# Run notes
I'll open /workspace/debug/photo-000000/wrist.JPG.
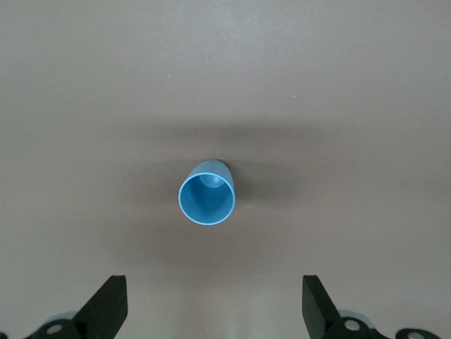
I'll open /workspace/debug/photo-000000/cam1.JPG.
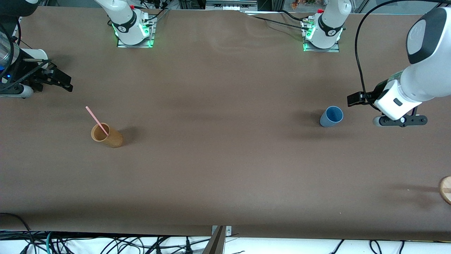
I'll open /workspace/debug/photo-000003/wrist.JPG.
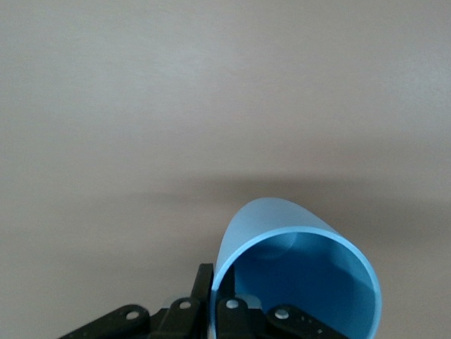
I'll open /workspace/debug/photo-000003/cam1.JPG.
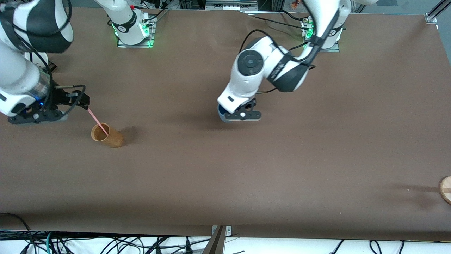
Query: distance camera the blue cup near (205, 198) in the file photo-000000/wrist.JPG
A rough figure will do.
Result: The distance from the camera to the blue cup near (205, 198) in the file photo-000000/wrist.JPG is 50 cm.
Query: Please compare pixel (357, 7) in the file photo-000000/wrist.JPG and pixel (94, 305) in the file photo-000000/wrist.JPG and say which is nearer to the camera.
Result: Looking at pixel (357, 7) in the file photo-000000/wrist.JPG and pixel (94, 305) in the file photo-000000/wrist.JPG, what sits nearer the lens is pixel (94, 305) in the file photo-000000/wrist.JPG.
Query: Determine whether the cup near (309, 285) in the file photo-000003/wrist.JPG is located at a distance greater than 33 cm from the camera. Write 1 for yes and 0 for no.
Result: 0
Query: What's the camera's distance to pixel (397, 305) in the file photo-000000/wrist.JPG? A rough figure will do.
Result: The depth of pixel (397, 305) in the file photo-000000/wrist.JPG is 59 cm.
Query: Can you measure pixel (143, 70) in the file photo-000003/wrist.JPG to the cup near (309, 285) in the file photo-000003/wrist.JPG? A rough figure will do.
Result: The distance of pixel (143, 70) in the file photo-000003/wrist.JPG from the cup near (309, 285) in the file photo-000003/wrist.JPG is about 25 cm.
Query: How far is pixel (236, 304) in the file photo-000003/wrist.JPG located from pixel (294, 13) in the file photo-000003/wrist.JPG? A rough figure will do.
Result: The actual distance between pixel (236, 304) in the file photo-000003/wrist.JPG and pixel (294, 13) in the file photo-000003/wrist.JPG is close to 29 cm.
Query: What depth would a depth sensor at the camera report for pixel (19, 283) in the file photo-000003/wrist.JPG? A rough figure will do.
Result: Pixel (19, 283) in the file photo-000003/wrist.JPG has a depth from the camera of 35 cm.
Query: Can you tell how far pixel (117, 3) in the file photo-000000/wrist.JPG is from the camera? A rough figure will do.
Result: Pixel (117, 3) in the file photo-000000/wrist.JPG appears at a camera distance of 42 cm.
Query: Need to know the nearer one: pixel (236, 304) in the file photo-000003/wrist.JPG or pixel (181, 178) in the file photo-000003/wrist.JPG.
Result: Between pixel (236, 304) in the file photo-000003/wrist.JPG and pixel (181, 178) in the file photo-000003/wrist.JPG, the lens is nearest to pixel (236, 304) in the file photo-000003/wrist.JPG.
